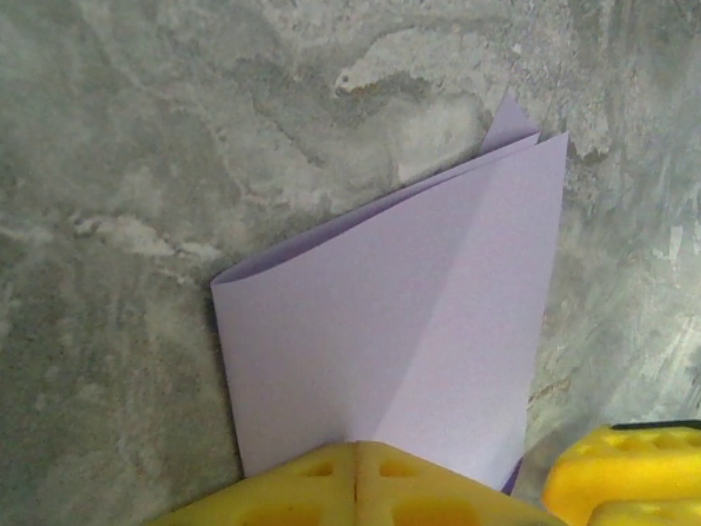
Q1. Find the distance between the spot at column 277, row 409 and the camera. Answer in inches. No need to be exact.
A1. 3 inches.

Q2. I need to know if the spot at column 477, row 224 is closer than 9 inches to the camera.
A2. Yes.

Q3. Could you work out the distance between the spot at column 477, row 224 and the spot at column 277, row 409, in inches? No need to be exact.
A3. 2 inches.

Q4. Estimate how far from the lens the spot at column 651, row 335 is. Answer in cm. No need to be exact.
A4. 29 centimeters.

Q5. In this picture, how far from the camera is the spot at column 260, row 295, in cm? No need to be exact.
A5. 7 centimeters.

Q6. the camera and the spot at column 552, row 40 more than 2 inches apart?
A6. Yes.

